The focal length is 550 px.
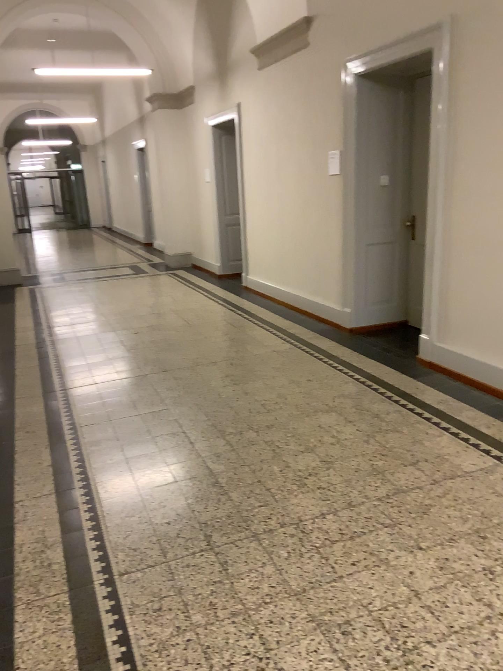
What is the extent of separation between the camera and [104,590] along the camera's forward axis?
2180 millimetres

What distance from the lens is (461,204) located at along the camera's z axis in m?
3.99

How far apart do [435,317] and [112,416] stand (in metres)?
2.50

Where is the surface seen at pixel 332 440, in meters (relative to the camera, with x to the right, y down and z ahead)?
(0.49, 0.67, 3.32)

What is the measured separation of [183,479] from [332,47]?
3909 mm

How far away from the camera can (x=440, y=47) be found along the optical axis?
3814mm

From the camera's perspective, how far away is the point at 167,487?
2902mm

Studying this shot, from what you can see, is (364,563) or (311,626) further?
(364,563)

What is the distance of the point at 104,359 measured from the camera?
4.95 m

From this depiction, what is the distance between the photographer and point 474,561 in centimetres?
225

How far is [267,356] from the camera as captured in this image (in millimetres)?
4824

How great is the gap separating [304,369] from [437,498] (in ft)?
6.31

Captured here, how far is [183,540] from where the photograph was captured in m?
2.47

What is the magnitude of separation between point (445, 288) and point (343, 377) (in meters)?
1.02

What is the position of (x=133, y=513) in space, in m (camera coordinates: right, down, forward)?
(-0.56, 0.90, 2.68)

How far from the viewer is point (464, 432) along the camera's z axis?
3.34 m

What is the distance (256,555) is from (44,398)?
2.48 metres

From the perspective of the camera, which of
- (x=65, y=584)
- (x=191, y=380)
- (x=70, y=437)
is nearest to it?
(x=65, y=584)

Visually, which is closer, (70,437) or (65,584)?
(65,584)

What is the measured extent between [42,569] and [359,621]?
1306 mm

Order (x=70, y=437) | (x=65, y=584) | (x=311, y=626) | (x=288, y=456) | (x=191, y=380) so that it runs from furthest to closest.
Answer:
(x=191, y=380) > (x=70, y=437) > (x=288, y=456) > (x=65, y=584) > (x=311, y=626)

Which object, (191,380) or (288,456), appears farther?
(191,380)

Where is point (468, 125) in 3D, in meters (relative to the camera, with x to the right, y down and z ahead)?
(1.50, -1.39, 3.81)
